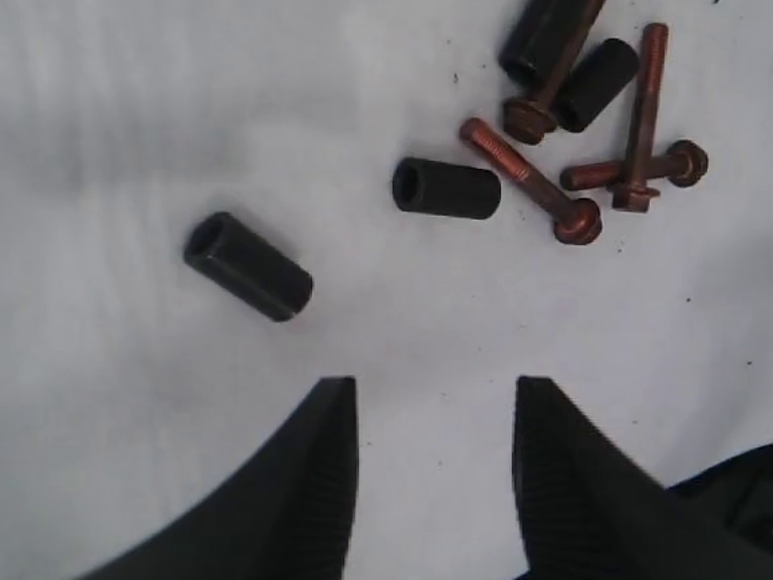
Q1. Compare the slanted copper bolt with the lone black sleeve: which one is closer to the camera? Answer in a sentence.
A1. When the slanted copper bolt and the lone black sleeve are compared by distance to the camera, the closer is the lone black sleeve.

Q2. Judging by the image, how wide do you think the lone black sleeve is? Answer in a sentence.
A2. The real-world width of the lone black sleeve is close to 1.7 cm.

Q3. What is the true length of the lone black sleeve, not its size in pixels? Answer in a sentence.
A3. Judging from the image, the lone black sleeve is about 3.7 cm long.

